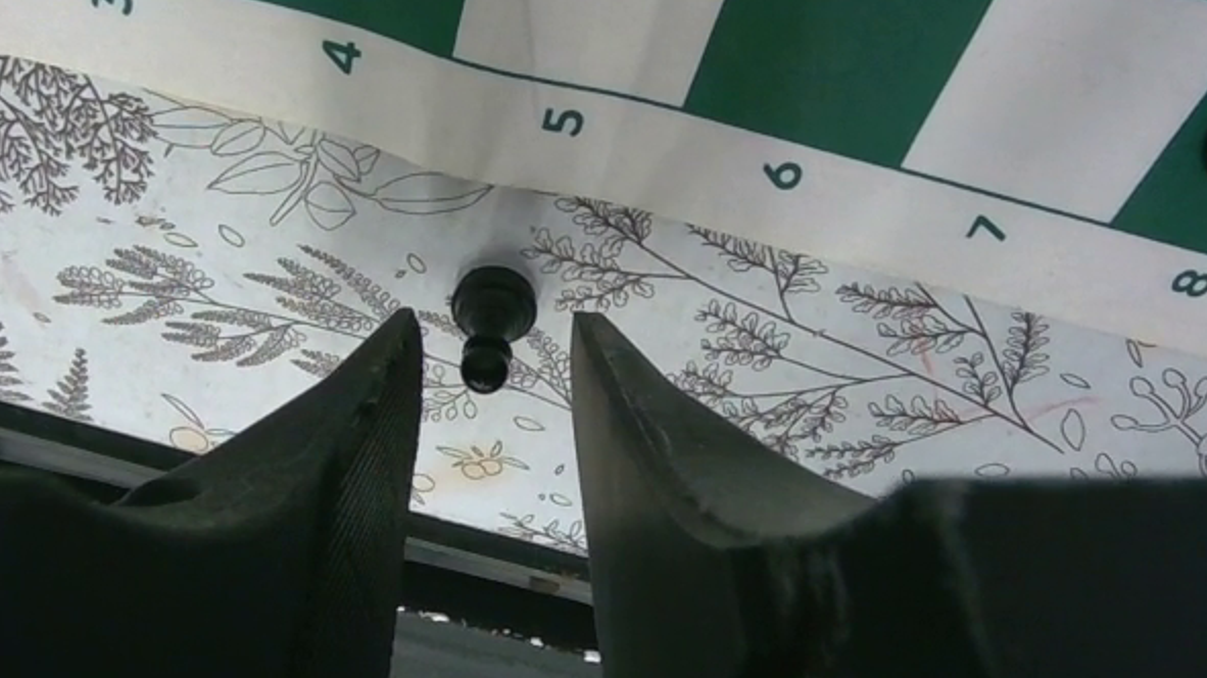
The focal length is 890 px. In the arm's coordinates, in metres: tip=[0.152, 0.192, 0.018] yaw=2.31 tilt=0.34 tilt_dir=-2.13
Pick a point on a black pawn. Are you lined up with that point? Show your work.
Black pawn: pixel (491, 297)
Where the gripper would land: (503, 295)
Offset right in the image ≈ -0.003 m
Offset up in the image ≈ 0.000 m
Image right, in the arm's axes = (cos(yaw), sin(yaw)) = (cos(2.31), sin(2.31)) = (-0.674, 0.739)
Image up, in the arm's axes = (-sin(yaw), cos(yaw)) = (-0.739, -0.674)
Move = offset right × image right + offset up × image up = -0.003 × (-0.674, 0.739) + 0.000 × (-0.739, -0.674) = (0.002, -0.002) m
New position = tip + move = (0.152, 0.192) + (0.002, -0.002) = (0.154, 0.190) m
Distance to move = √(0.002² + (-0.002)²) = 0.003 m
Lined up (within 0.02 m)? 0.003 < 0.02, so yes
